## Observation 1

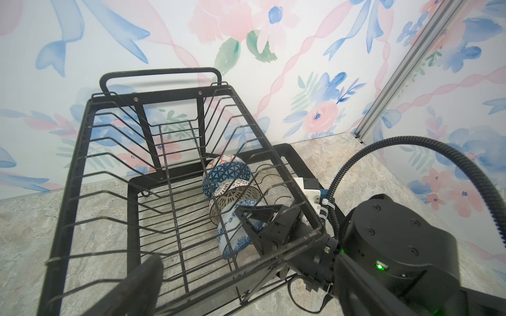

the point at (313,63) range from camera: 45 cm
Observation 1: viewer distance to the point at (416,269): 12 cm
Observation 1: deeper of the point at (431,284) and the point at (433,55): The point at (433,55)
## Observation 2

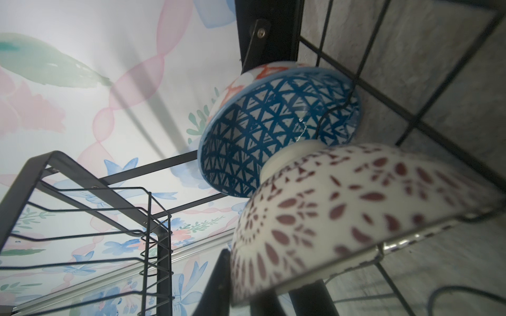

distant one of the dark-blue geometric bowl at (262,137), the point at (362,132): The dark-blue geometric bowl at (262,137)
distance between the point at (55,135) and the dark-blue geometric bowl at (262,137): 27 cm
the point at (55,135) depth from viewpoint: 24 cm
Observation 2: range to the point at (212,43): 20 cm
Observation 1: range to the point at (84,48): 28 cm
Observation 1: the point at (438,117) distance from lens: 52 cm
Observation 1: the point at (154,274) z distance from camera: 8 cm
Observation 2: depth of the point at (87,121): 23 cm
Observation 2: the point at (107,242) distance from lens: 49 cm
